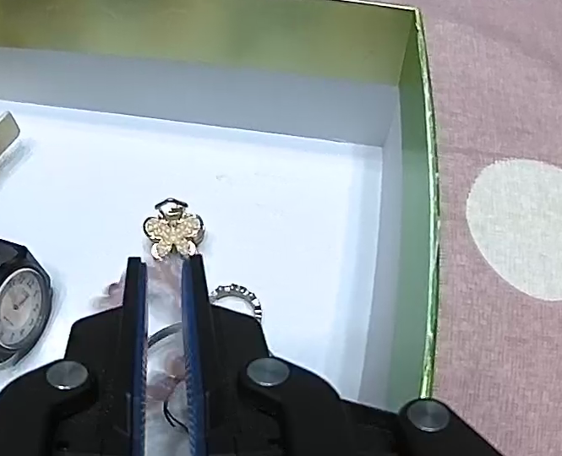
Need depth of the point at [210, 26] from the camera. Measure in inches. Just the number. 6.9
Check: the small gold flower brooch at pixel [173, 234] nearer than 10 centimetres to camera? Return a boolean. false
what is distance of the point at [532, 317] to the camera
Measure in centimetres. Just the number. 18.4
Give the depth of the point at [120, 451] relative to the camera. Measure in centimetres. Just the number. 6.9
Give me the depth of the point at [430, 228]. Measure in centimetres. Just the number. 11.8
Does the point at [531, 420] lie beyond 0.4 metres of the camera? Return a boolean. false
